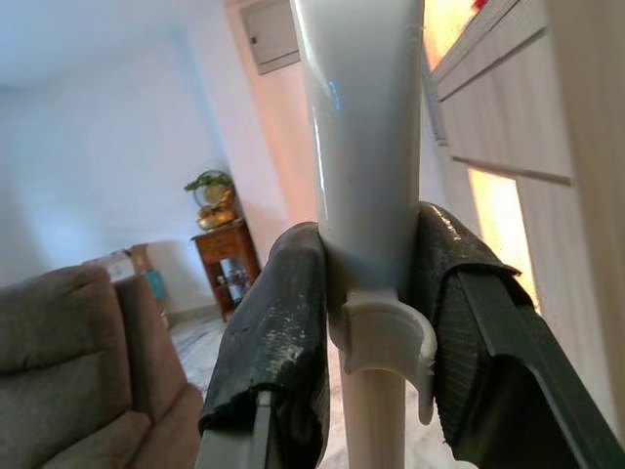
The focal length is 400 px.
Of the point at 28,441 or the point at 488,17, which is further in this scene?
the point at 488,17

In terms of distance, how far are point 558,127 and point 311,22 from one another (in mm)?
1030

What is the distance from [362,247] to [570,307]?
3.803 ft

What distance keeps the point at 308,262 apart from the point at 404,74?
0.04 meters

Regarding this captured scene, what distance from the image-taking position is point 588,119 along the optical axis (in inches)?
34.07

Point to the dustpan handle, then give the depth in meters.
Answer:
[360,186], 0.074 meters

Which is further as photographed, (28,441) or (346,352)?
(28,441)

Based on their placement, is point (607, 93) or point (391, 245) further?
point (607, 93)

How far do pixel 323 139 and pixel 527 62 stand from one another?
1.14 meters

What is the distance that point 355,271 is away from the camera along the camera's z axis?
0.08 meters

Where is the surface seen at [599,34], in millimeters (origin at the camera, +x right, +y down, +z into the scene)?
(620, -423, 858)

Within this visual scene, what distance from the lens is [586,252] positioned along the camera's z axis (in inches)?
35.03

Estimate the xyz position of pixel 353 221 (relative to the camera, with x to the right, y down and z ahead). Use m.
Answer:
(0.008, -0.002, 0.077)

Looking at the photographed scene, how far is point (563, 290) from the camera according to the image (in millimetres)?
1030

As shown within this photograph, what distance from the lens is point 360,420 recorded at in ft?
0.36

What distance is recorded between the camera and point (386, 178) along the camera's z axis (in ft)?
0.24

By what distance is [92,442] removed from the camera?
0.91m

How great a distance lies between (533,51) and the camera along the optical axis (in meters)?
0.95
